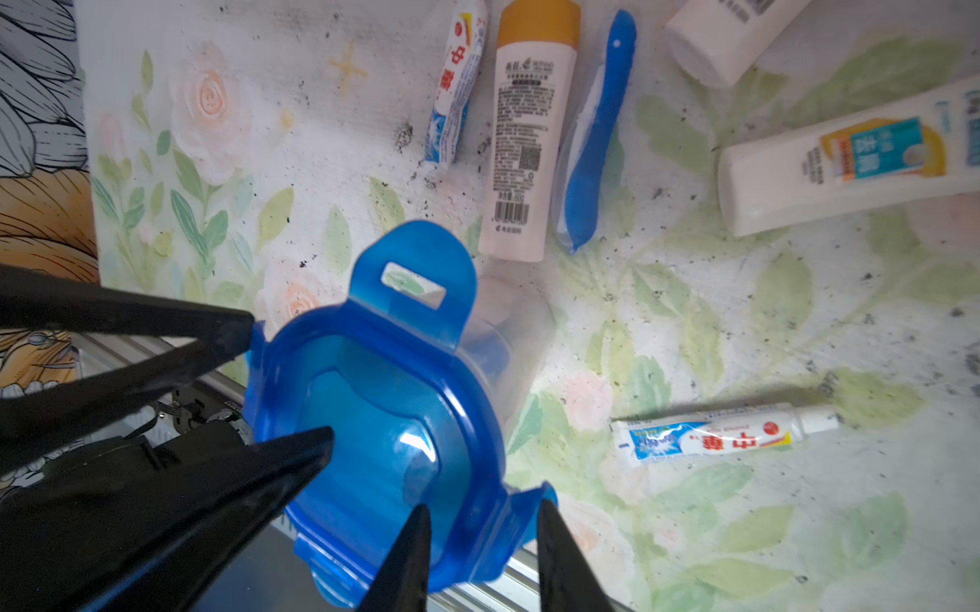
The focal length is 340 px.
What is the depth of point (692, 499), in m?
0.213
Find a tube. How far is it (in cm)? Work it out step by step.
Location: (539, 24)
Endpoints: (493, 125), (560, 132)
Size in pixels = √((560 - 493)² + (132 - 125)²) = 67 px
Actual size ≈ 3.5 cm
Depth = focal length · actual size / size in pixels = 340 · 3.5 / 67 = 17.8 cm
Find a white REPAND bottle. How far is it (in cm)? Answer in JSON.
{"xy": [719, 34], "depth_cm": 14.2}
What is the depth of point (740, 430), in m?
0.180
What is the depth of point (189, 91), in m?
0.284
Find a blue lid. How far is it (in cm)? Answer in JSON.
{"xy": [362, 368], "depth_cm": 9.2}
